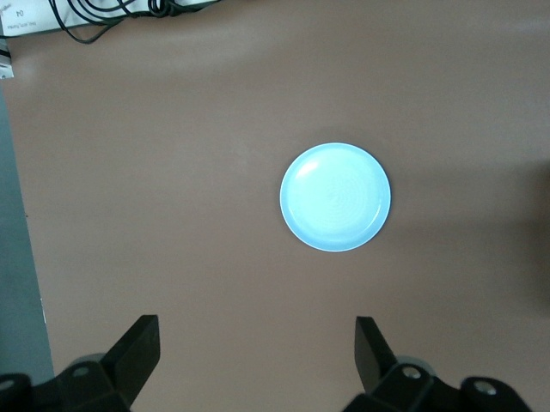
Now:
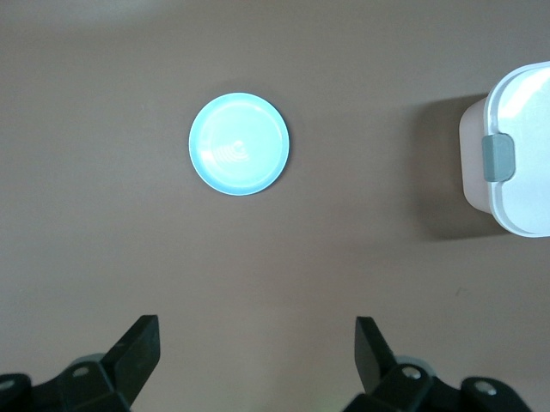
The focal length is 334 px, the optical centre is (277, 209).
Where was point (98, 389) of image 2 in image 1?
on the gripper
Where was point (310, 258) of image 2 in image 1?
[403, 322]
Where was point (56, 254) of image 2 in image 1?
[140, 291]
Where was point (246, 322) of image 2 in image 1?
[327, 380]
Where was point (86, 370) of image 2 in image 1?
on the gripper
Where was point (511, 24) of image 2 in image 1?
out of view
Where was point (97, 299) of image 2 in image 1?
[177, 339]
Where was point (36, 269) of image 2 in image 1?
[121, 303]
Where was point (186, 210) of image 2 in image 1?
[272, 260]
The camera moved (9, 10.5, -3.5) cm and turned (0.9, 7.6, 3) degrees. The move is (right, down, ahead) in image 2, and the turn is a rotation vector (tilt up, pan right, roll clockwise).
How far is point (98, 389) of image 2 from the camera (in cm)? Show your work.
Match in image 1: it moves with the camera, so can't triangulate
Estimated depth ≈ 9.6 cm
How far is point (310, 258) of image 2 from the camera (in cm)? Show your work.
Match in image 1: (403, 322)
Lens distortion: small
With the camera's turn undone = (403, 322) rotated by (-0.9, -7.6, -3) degrees = (361, 318)
Disparity in y = 318 - 258 = 60 px
Pixels from centre = 318 - 209 = 109 px
Depth = (focal length × move down - pixels from centre × move ahead) / disparity = (334 × 10.5 - 109 × (-3.5)) / 60 = (3507 - (-381.5)) / 60 = 3888.5 / 60 = 64.8 cm
